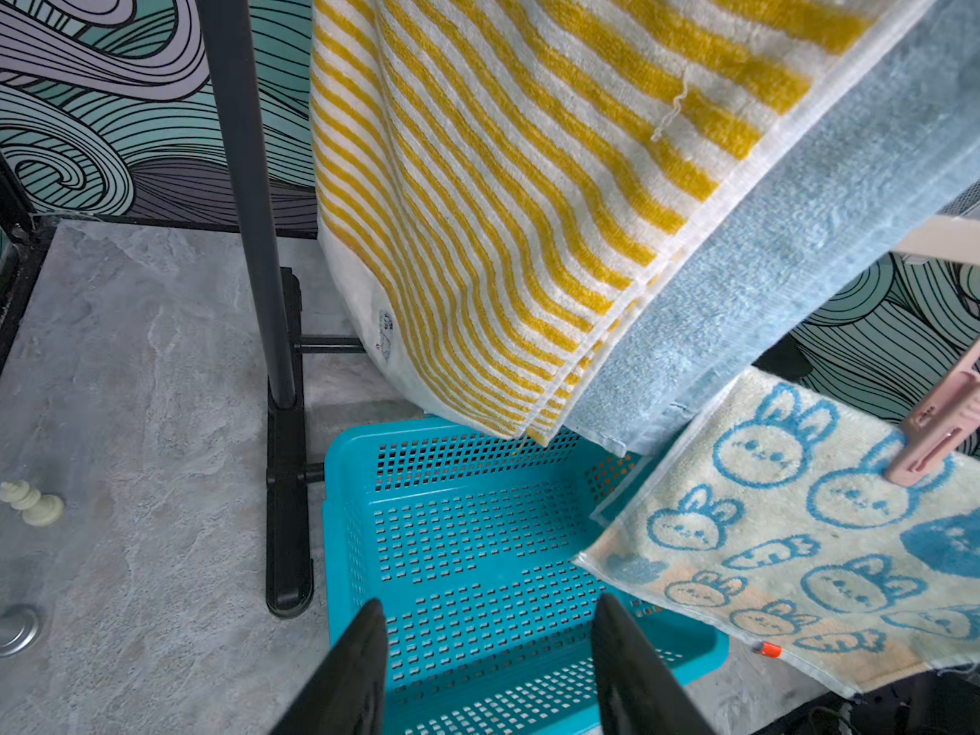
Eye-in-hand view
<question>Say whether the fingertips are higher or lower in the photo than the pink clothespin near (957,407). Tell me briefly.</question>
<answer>The fingertips are lower in the photo.</answer>
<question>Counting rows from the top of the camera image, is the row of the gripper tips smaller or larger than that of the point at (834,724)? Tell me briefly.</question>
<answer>The row number is smaller for the gripper tips.</answer>
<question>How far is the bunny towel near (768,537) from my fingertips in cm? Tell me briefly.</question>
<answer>Around 26.0 cm to the bunny towel near (768,537).</answer>
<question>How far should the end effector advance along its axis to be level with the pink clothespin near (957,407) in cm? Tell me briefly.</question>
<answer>10.4 cm forward.</answer>
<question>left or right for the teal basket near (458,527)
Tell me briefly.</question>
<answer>Hmm, left.</answer>
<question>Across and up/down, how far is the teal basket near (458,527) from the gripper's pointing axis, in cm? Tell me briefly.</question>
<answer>You'd move 3.6 cm left and 26.8 cm down.</answer>
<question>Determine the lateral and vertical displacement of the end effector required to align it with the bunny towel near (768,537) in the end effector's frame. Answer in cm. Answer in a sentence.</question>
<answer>It's 18.4 cm right and 12.4 cm down in the gripper's frame.</answer>
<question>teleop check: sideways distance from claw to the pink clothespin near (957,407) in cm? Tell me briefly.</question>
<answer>Something like 21.9 cm right.</answer>
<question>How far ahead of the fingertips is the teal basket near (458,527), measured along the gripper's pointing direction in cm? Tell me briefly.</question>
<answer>28.4 cm or so.</answer>
